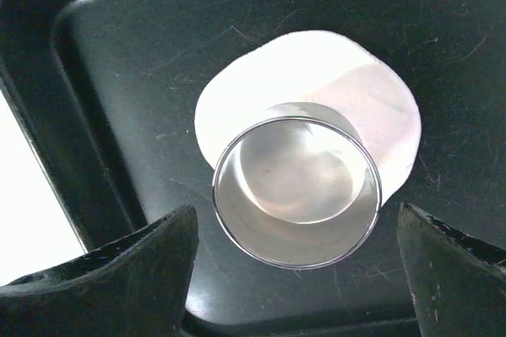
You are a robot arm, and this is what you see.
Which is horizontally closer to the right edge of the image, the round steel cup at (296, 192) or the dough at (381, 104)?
the dough
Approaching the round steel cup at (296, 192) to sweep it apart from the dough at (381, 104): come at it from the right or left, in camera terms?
right
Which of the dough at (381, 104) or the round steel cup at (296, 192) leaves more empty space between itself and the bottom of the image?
the dough
